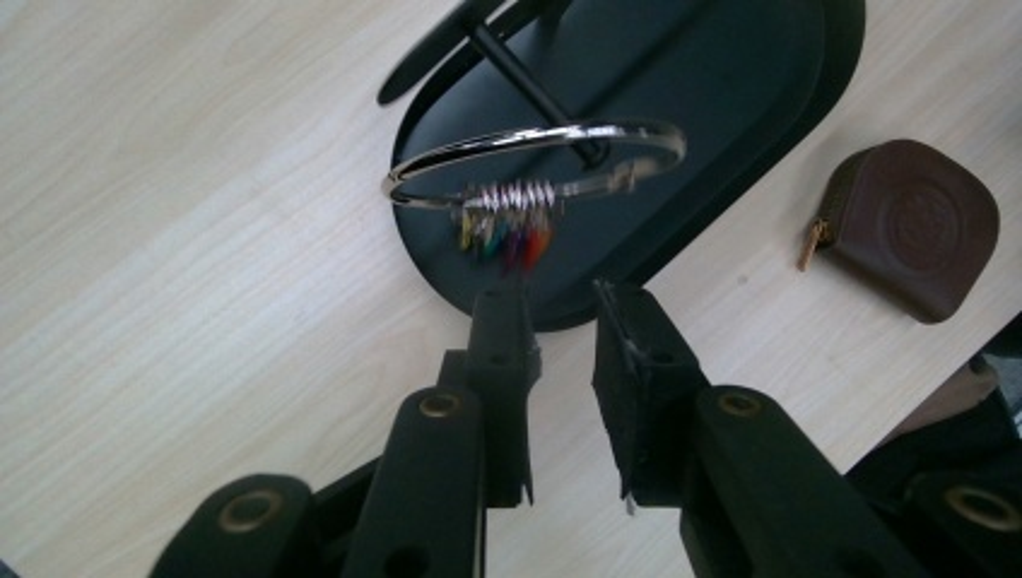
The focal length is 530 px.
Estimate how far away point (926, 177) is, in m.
0.306
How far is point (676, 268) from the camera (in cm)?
31.3
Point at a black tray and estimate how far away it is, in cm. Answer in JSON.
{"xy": [733, 68], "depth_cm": 30.6}
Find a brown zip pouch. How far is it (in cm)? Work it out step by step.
Position in the image: (907, 222)
Opposite edges: (827, 191), (986, 260)
Size in the image = √((986 - 827)² + (260 - 191)²) = 173 px
Physical size ≈ 10.5 cm
Distance = focal length · physical size / size in the image = 530 · 10.5 / 173 = 32.2 cm
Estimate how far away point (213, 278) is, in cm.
27.1
